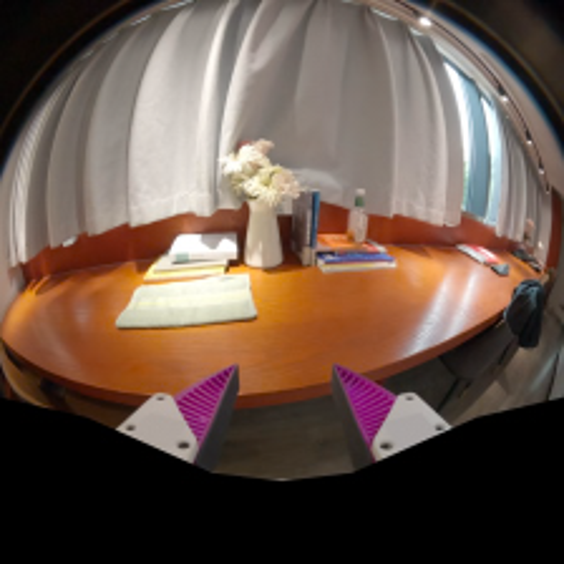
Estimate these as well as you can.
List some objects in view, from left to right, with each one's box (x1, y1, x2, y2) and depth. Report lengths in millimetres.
folded light green towel: [116, 274, 257, 327], 533 mm
stacked book: [144, 232, 237, 282], 656 mm
upright book: [169, 232, 237, 262], 694 mm
white flower: [219, 138, 302, 206], 546 mm
white vase: [244, 201, 282, 269], 665 mm
stacked book: [317, 234, 395, 272], 746 mm
clear spray bottle: [347, 189, 368, 242], 710 mm

